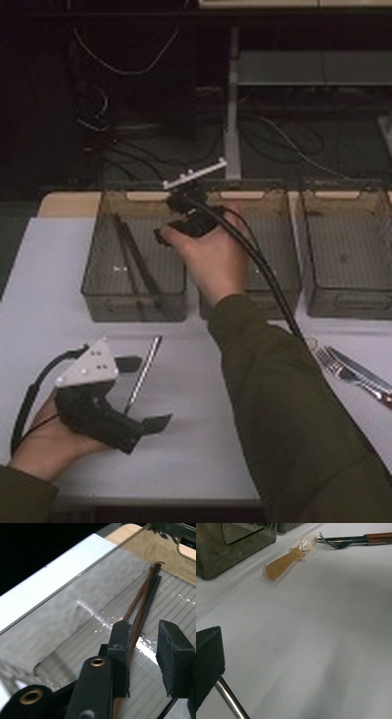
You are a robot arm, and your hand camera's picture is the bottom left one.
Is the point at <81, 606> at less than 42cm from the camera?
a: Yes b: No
a

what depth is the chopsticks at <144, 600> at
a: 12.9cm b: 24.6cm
b

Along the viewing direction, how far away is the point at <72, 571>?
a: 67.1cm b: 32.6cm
b

